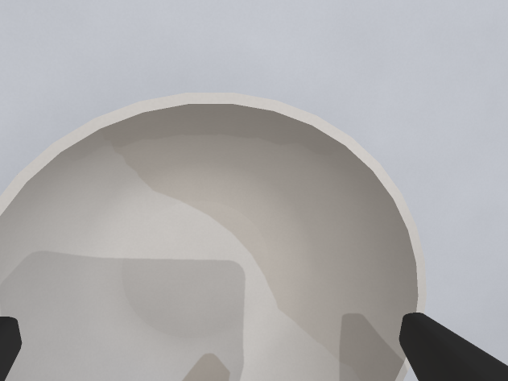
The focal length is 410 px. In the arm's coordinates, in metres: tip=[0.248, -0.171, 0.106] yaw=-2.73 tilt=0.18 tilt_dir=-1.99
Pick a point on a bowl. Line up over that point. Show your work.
Bowl: pixel (200, 257)
Where the gripper would land: (195, 257)
Error right in the picture: about 0.001 m
Error up in the picture: about 0.001 m
Picture right, in the arm's axes = (cos(yaw), sin(yaw)) = (cos(-2.73), sin(-2.73)) = (-0.916, -0.400)
Picture up, in the arm's axes = (-sin(yaw), cos(yaw)) = (0.400, -0.916)
Move = error right * picture right + error up * picture up = 0.001 * (-0.916, -0.400) + 0.001 * (0.400, -0.916) = (-0.001, -0.001) m
Goal = tip + move = (0.248, -0.171) + (-0.001, -0.001) = (0.247, -0.172) m
Distance to move = sqrt((-0.001)^2 + (-0.001)^2) = 0.001 m
Lined up before moving (within 0.02 m)? 0.001 < 0.02, so yes
